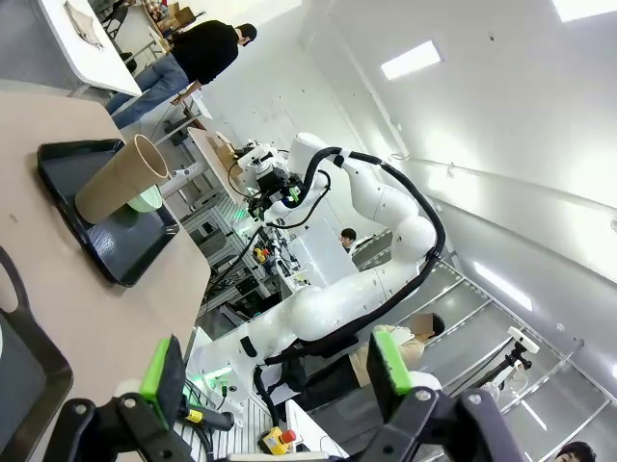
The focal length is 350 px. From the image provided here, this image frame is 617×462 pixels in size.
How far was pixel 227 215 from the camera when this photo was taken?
8.247 feet

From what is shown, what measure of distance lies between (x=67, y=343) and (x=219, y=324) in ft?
8.47

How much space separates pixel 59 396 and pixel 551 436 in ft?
11.72

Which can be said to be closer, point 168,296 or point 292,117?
point 168,296

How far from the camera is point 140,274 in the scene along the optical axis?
1.841 feet

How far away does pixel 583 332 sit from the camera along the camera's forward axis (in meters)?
2.36

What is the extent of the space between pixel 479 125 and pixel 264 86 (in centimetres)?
368.9

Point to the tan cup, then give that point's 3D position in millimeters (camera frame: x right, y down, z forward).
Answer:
(120, 177), at (-280, -95, 489)

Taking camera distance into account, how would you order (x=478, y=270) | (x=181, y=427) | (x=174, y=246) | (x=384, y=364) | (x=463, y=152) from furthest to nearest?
(x=478, y=270) → (x=463, y=152) → (x=174, y=246) → (x=181, y=427) → (x=384, y=364)

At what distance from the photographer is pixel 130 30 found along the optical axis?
3360 millimetres

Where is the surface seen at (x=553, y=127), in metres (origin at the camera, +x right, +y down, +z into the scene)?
(1.620, -0.714, 1.750)

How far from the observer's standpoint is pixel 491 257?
3710 mm

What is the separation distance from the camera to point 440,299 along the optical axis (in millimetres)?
4501

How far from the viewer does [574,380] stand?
2.48 metres

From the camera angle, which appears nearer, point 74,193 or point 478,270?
point 74,193

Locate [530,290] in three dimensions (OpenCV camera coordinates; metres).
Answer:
(2.421, 0.544, 3.114)

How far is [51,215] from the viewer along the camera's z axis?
1.453ft

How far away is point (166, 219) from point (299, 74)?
5.08 metres
